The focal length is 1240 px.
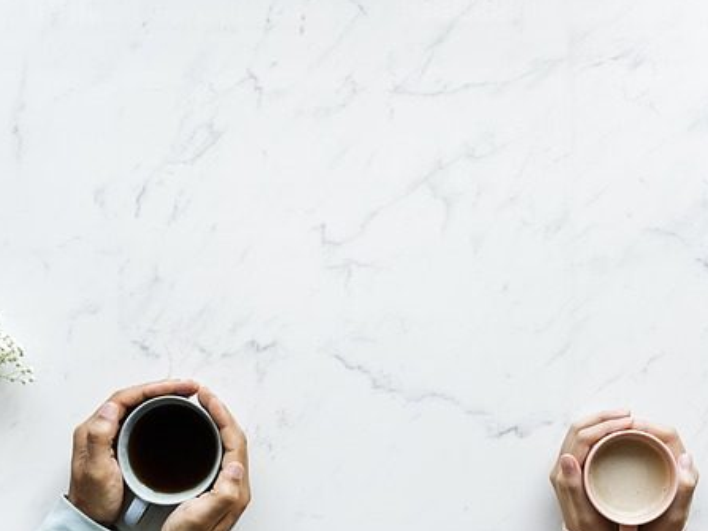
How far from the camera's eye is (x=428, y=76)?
157 cm

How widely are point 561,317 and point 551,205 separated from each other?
142mm

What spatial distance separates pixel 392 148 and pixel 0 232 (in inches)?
20.0

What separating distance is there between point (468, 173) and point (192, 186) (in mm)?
349

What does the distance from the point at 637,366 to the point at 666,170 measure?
0.82 ft

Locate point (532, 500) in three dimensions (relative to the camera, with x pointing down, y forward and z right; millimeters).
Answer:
(294, 1554, 224)

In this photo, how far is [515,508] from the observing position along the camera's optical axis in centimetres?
155

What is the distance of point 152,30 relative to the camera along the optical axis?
1582 millimetres

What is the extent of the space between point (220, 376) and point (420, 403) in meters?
0.25

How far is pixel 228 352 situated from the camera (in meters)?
1.57

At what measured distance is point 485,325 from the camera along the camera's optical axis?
157 cm

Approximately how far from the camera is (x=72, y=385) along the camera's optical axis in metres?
1.57

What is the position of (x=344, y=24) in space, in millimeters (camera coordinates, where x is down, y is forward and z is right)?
(-305, 1579, -12)

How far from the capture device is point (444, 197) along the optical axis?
1.57 metres

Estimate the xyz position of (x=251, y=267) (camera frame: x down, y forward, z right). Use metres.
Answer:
(0.00, 1.58, -0.13)

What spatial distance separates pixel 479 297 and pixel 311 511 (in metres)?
0.34

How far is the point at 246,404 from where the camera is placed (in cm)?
157

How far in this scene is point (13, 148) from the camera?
1586mm
